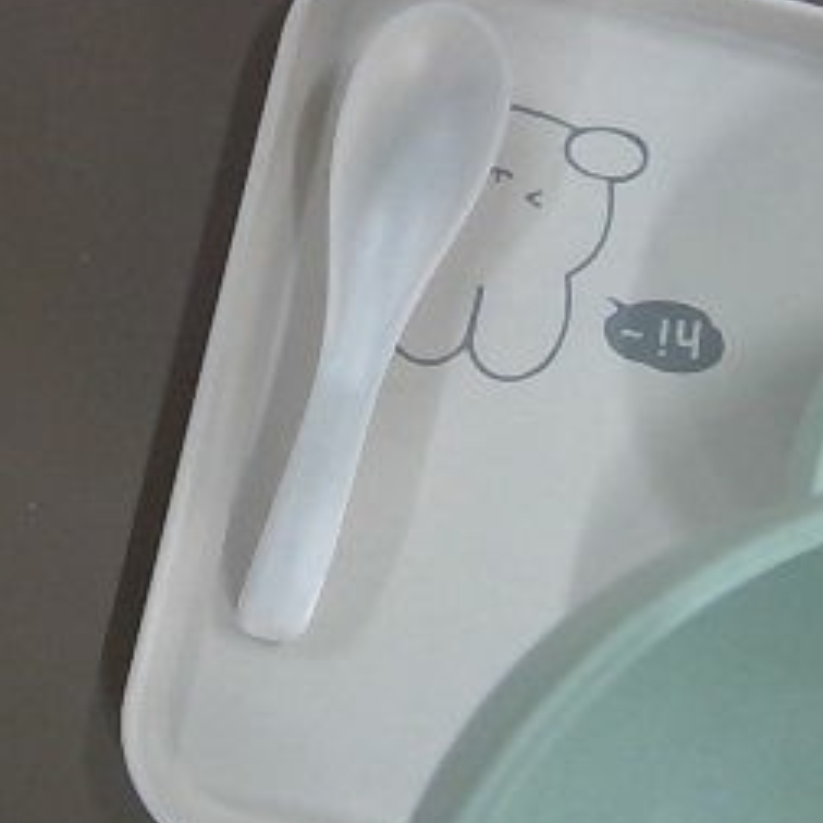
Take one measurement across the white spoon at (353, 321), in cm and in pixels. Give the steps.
Actual size ≈ 14.6 cm
Edges: (250, 630), (459, 5)
Size in the image = √((459 − 250)² + (630 − 5)²) = 659 px
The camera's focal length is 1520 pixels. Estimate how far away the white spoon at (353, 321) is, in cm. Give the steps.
Depth = focal length × actual size ÷ size in the image = 1520 × 14.6 ÷ 659 = 33.7 cm
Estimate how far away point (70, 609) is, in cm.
35.2
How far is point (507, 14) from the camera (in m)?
0.348
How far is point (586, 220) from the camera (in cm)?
35.1
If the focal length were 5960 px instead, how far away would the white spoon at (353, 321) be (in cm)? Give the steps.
Depth = focal length × actual size ÷ size in the image = 5960 × 14.6 ÷ 659 = 132.0 cm
